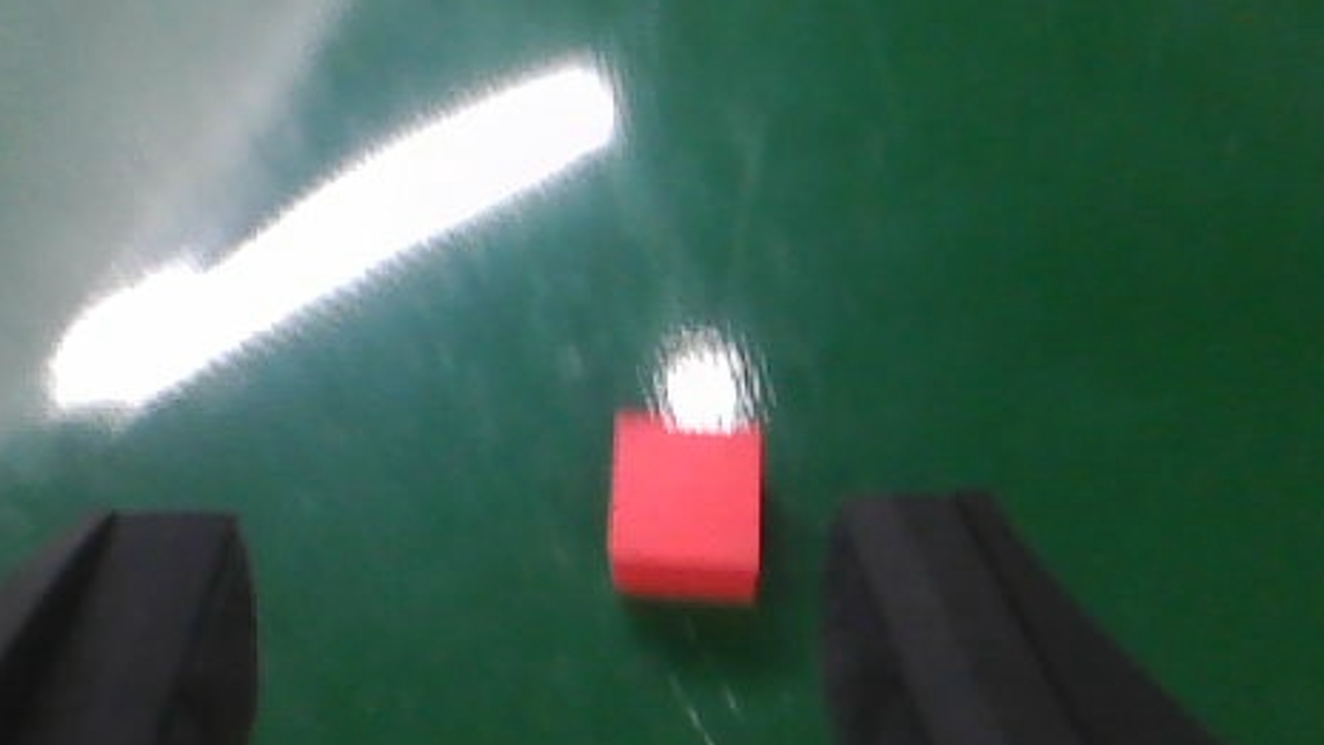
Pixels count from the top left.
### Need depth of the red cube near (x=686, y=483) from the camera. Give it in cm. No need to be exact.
34 cm

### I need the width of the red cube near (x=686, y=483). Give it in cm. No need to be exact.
3 cm

